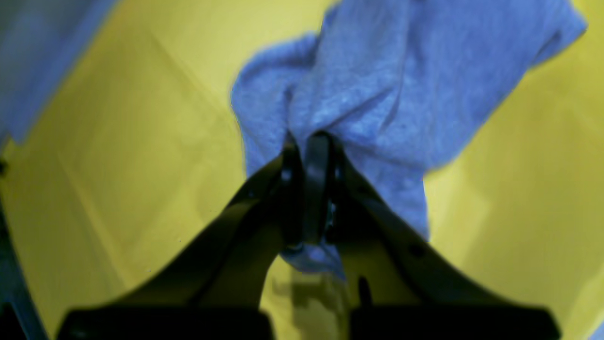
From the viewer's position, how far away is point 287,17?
11.89 inches

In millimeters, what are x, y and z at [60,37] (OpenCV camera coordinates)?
(-410, -226, 417)

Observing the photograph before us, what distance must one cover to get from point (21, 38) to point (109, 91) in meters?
0.174

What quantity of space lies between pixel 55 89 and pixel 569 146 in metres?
0.699

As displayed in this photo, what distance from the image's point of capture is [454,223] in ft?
0.767

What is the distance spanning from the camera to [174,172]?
335 millimetres

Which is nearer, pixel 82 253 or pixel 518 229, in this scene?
pixel 518 229

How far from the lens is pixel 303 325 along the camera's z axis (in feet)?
0.878

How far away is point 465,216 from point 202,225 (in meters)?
0.288

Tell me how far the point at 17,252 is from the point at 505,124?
28.28 inches

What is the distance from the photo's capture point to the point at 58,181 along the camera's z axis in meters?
0.405

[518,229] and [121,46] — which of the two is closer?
[518,229]

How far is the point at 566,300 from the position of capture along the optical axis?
202mm

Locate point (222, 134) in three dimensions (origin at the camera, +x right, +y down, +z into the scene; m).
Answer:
(-0.105, -0.048, 0.321)

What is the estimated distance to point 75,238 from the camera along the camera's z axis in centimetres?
38.0

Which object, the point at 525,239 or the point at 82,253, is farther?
the point at 82,253

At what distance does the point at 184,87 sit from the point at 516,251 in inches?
15.98

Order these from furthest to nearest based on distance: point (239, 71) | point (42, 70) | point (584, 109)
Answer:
1. point (42, 70)
2. point (239, 71)
3. point (584, 109)

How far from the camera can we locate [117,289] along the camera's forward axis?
13.60 inches

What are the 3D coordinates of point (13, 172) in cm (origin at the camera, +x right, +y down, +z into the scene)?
(-52.8, -0.1, 45.0)

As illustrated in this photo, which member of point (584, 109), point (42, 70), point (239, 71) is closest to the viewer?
point (584, 109)

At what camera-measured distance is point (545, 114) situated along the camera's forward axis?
0.723 feet

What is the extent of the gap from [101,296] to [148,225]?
0.424 ft
